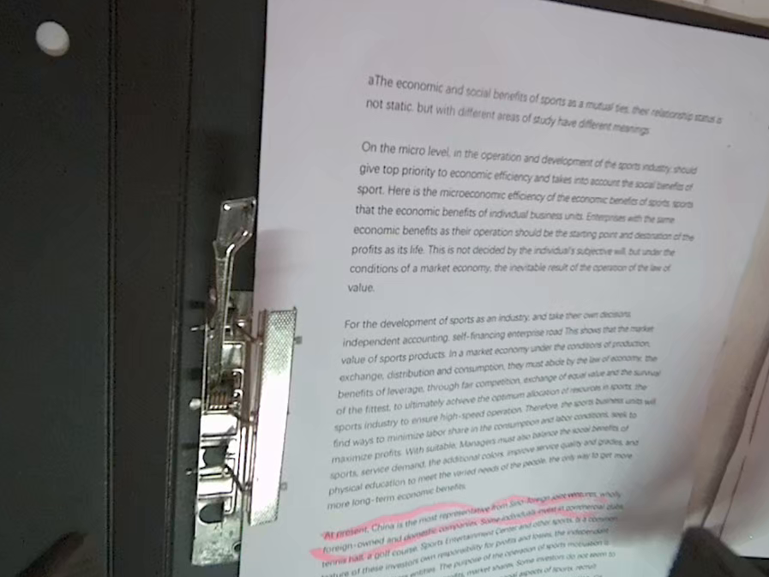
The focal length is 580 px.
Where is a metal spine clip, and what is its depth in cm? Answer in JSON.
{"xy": [242, 399], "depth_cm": 19.5}
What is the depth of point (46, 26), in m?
0.150
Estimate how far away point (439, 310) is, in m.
0.209
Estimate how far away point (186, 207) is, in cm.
17.4
